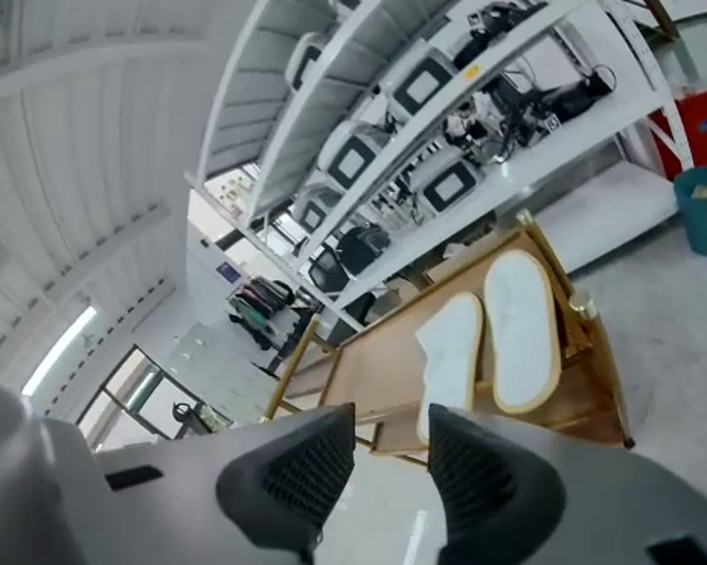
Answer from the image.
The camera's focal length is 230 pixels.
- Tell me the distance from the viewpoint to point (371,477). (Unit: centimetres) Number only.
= 106.5
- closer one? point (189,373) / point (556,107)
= point (556,107)
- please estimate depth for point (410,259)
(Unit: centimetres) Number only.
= 105.6
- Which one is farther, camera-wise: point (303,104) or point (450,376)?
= point (303,104)
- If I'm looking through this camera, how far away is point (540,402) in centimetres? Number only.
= 14.9
